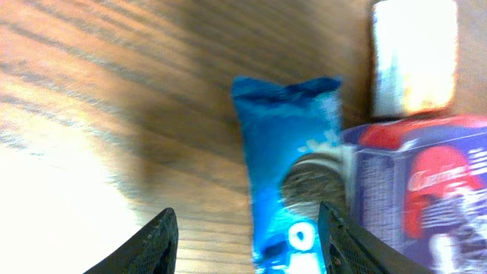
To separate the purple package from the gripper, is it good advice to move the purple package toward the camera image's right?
yes
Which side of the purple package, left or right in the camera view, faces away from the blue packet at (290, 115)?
right
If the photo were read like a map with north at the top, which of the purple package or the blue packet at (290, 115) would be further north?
the blue packet
